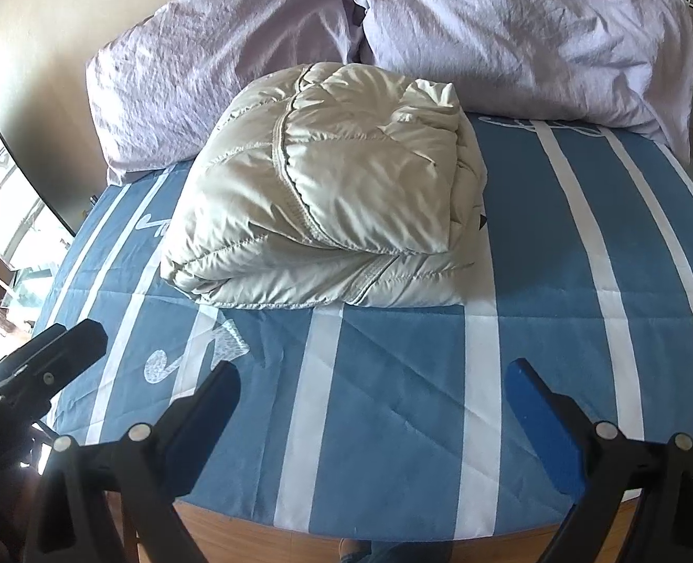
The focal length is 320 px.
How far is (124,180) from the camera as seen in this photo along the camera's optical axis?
21.03 inches

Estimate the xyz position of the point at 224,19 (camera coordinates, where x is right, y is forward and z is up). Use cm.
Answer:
(-20.4, 35.8, 40.6)

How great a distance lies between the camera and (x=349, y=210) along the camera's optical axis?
7.60 inches

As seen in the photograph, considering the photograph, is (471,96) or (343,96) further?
(471,96)

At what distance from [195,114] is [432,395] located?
53.4 centimetres

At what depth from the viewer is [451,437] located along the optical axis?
191 mm

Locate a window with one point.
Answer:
[2,206]

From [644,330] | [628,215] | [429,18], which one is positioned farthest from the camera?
[429,18]

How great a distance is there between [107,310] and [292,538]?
1.152ft

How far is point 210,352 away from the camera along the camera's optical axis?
27.3cm

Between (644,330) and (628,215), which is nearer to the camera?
(644,330)

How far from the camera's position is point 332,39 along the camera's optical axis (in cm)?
39.7

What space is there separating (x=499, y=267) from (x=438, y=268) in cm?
8.0

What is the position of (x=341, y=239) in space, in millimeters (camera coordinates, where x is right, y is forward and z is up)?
(-3, 204, 27)

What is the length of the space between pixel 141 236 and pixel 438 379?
44.3 centimetres

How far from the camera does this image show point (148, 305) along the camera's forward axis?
326mm

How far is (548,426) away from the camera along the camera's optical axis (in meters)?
0.070

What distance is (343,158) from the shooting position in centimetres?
19.9
